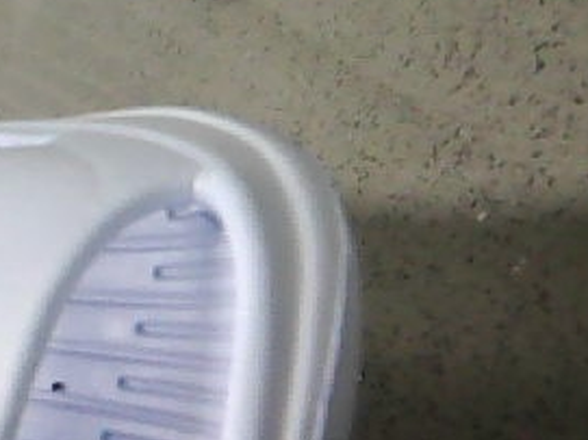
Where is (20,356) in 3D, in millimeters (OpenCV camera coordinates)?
(-32, 16, 123)

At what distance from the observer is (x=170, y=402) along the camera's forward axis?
141 millimetres

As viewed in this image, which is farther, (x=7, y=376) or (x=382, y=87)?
(x=382, y=87)

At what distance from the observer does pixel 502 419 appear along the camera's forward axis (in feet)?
0.794

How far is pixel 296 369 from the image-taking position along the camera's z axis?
0.340 feet

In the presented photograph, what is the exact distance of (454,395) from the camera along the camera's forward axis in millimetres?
258

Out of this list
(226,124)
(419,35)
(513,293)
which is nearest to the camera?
(226,124)

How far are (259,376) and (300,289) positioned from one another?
1.1 cm

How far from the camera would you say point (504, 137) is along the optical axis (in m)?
0.288

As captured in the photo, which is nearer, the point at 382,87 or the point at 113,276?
the point at 113,276

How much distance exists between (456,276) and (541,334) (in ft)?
0.127

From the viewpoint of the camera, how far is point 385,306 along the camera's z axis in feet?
0.976

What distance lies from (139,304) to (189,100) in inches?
13.98

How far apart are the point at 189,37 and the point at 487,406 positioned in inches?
12.74

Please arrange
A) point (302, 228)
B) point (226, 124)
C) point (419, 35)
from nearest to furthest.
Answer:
point (302, 228) < point (226, 124) < point (419, 35)

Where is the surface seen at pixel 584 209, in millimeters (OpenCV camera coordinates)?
(68, -2, 251)

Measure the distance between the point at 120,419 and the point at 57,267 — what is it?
0.027 meters

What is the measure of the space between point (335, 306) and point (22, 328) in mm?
40

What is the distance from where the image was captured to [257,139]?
12.7cm

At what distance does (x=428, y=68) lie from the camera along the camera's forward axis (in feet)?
1.095

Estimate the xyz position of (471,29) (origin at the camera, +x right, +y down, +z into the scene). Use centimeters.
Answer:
(5.3, -5.7, 32.4)

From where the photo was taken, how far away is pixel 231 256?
118 mm

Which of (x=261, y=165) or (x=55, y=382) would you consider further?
(x=55, y=382)
